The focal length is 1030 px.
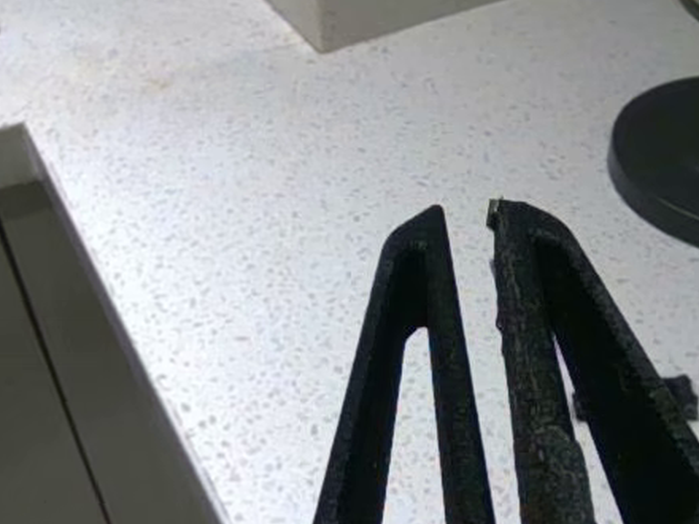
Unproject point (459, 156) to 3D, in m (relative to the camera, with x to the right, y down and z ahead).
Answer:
(0.058, -0.054, 0.532)

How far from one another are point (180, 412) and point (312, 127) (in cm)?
20.3

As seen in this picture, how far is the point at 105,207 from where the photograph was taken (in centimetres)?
51.5

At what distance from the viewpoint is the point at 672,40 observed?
2.004 ft

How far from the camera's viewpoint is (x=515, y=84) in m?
0.579

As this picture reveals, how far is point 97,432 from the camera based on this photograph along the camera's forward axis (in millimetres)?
770

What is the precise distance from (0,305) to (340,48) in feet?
0.891

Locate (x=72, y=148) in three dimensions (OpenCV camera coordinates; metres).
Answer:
(-0.148, -0.060, 0.555)

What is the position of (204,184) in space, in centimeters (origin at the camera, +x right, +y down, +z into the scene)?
(-7.4, -3.9, 52.4)

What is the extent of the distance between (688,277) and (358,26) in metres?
0.269

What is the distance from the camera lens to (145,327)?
449 millimetres

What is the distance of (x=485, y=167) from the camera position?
20.61 inches

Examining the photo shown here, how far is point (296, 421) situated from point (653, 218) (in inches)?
7.85

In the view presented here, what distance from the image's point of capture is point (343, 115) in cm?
56.6

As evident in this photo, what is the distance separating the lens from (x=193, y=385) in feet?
1.390

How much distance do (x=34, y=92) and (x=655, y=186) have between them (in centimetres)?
35.2

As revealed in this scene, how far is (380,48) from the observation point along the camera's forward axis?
0.618 m
